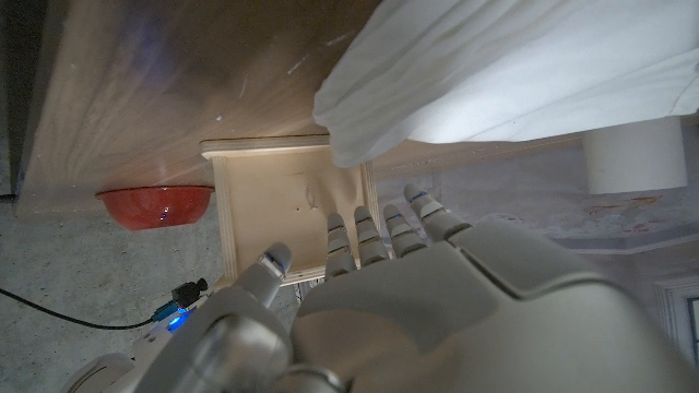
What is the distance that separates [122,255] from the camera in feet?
2.533

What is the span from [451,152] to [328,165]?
28.5 cm

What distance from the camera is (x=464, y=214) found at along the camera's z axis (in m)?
0.673

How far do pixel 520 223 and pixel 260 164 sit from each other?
660 millimetres

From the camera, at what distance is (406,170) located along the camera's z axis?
59.8cm

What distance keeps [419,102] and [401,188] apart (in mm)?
702

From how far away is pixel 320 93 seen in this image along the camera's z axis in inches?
4.70

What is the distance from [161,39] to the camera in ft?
0.265

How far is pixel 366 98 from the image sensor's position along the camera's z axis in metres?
0.098

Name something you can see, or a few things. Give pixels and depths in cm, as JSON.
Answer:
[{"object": "red bowl", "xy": [155, 204], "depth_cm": 36.7}]

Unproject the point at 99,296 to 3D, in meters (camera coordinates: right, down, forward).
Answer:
(-0.729, 0.256, 0.723)

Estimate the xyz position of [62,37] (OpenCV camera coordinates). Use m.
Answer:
(-0.087, -0.047, 0.075)

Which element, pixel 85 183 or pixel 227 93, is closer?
pixel 227 93

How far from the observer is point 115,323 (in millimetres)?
743

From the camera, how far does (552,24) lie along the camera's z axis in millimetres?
70

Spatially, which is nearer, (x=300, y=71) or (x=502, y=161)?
(x=300, y=71)

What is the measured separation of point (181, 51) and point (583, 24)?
14.1 centimetres

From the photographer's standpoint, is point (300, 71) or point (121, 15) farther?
point (300, 71)
